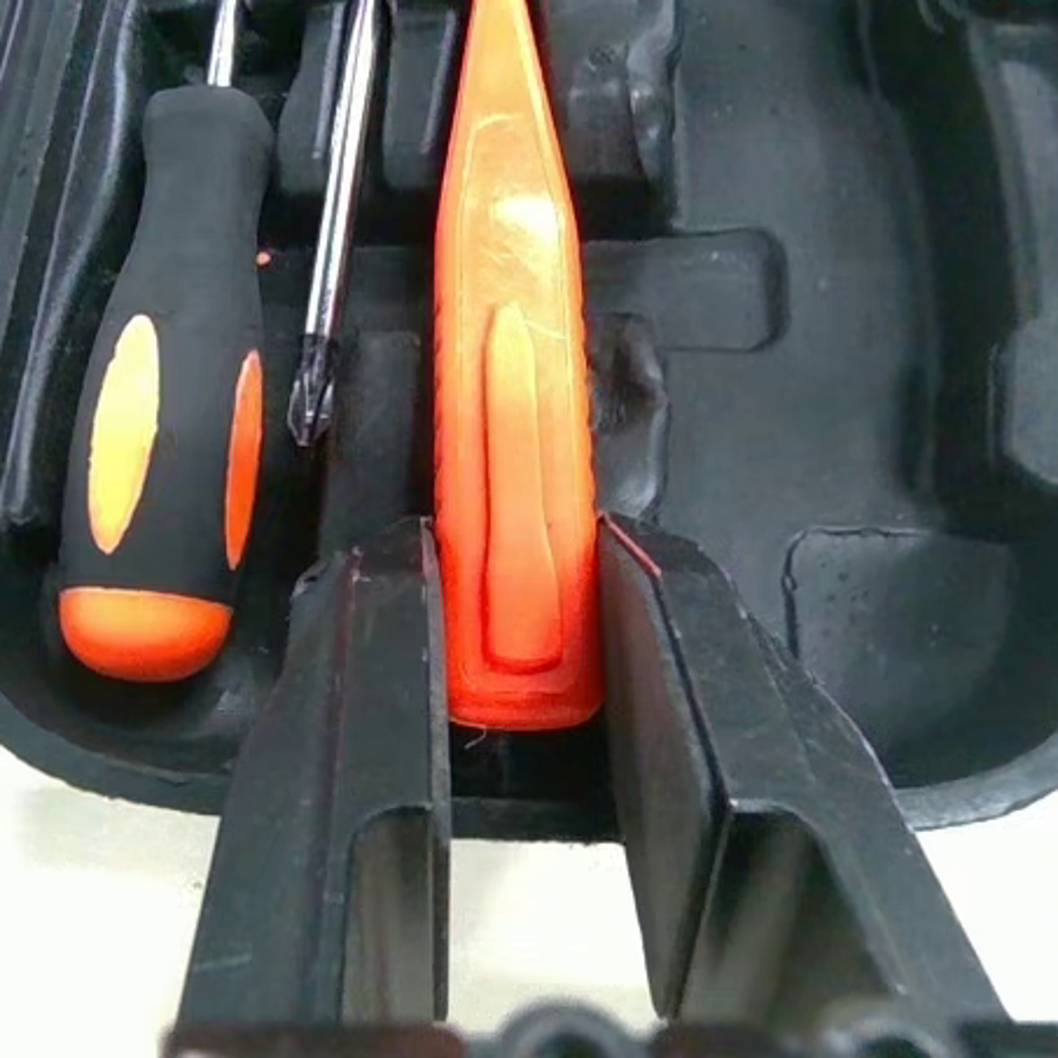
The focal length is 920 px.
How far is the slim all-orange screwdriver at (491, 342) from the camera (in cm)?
10.2
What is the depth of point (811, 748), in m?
0.06
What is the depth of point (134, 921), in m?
0.11
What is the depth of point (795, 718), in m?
0.07
